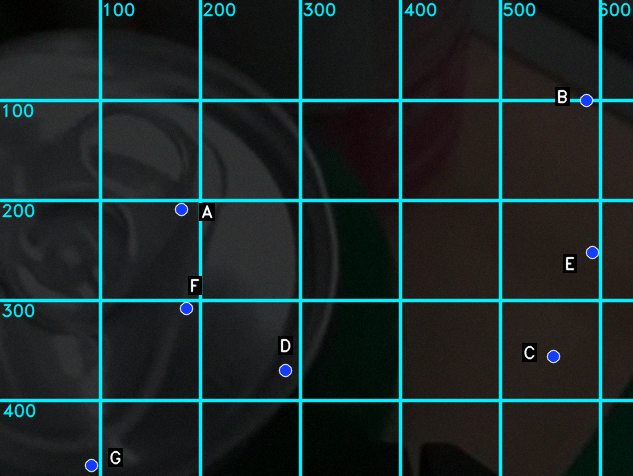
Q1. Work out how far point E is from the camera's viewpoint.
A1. 221 mm

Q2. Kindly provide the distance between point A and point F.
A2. 11 mm

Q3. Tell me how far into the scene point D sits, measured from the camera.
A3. 96 mm

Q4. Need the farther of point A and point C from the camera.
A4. Point C

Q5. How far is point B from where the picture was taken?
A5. 236 mm

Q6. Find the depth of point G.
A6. 94 mm

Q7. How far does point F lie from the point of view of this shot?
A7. 99 mm

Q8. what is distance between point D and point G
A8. 22 mm

